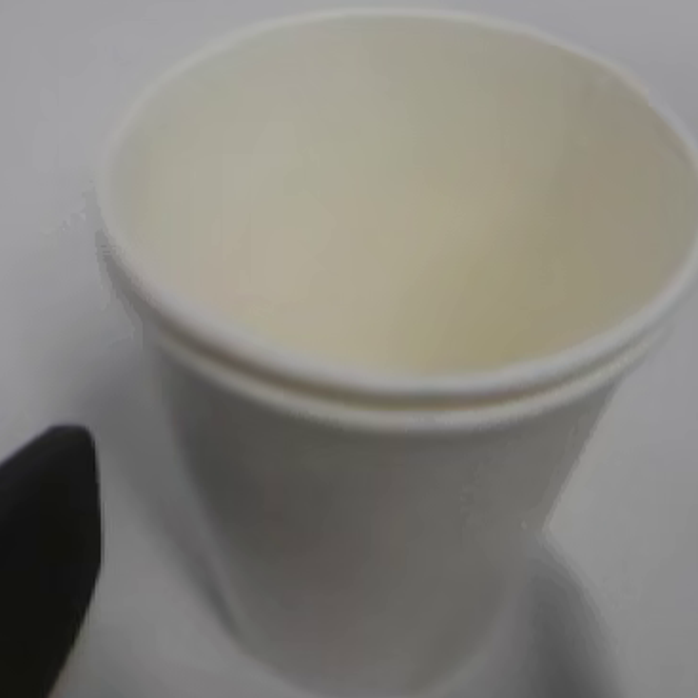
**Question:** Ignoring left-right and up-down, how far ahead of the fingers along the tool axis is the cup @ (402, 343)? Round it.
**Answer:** 2 in.

